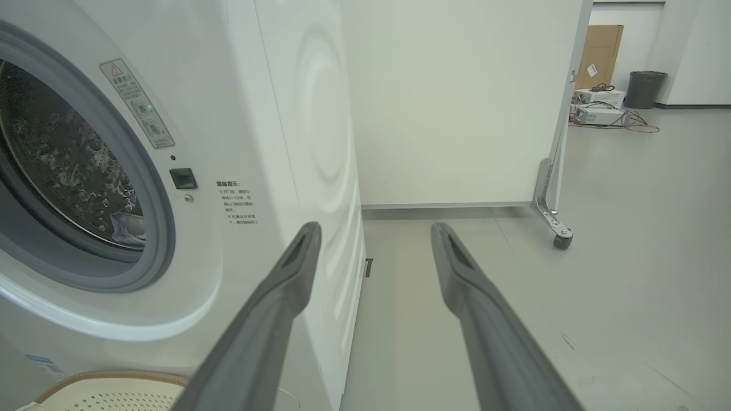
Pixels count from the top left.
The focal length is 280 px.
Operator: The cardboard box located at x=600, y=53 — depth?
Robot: 262.8 cm
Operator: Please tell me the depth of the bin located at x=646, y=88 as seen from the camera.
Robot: 249.0 cm
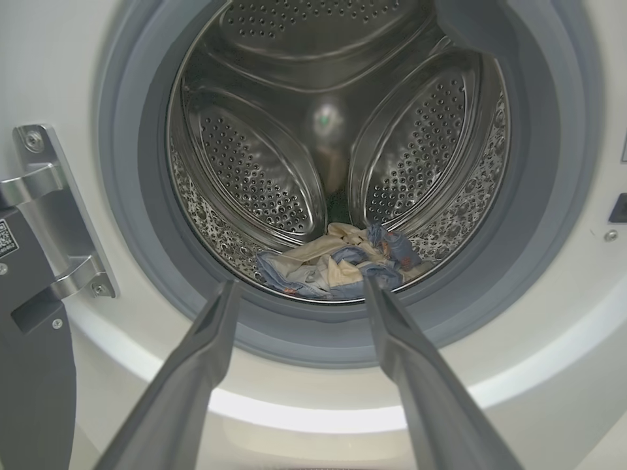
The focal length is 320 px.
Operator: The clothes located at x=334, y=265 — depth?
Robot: 38.0 cm
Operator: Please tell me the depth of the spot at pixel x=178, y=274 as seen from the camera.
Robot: 25.3 cm
